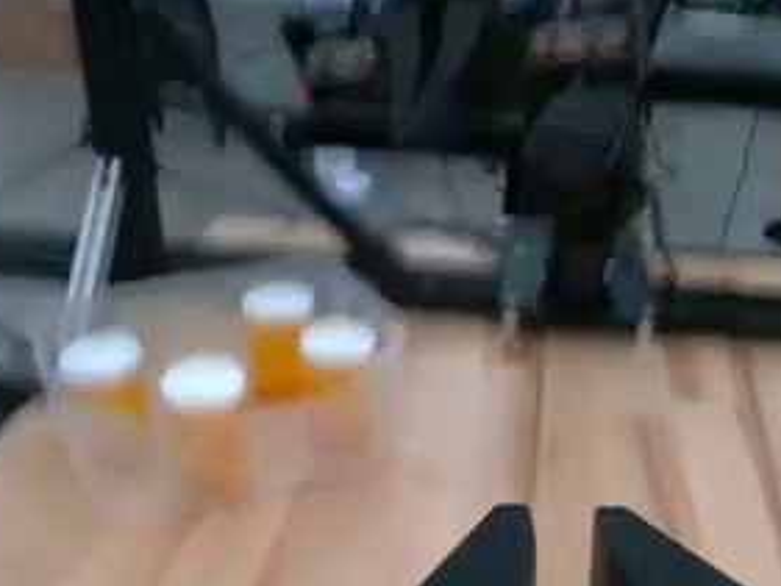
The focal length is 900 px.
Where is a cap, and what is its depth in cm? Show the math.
Position in the image: (279, 301)
Edge pixels: (243, 301), (315, 301)
Apparent span = 315 - 243 = 72 px
Actual span ~ 4.5 cm
Distance from the camera = focal length * actual span / apparent span = 900 * 4.5 / 72 = 56.2 cm
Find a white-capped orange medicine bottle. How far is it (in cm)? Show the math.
Position in the image: (204, 379)
Edge pixels: (200, 356), (211, 497)
Apparent span = sqrt((211 - 200)**2 + (497 - 356)**2) = 141 px
Actual span ~ 7.8 cm
Distance from the camera = focal length * actual span / apparent span = 900 * 7.8 / 141 = 49.8 cm
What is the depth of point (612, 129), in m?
0.65
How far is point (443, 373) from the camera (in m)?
0.65
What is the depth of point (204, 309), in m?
0.57
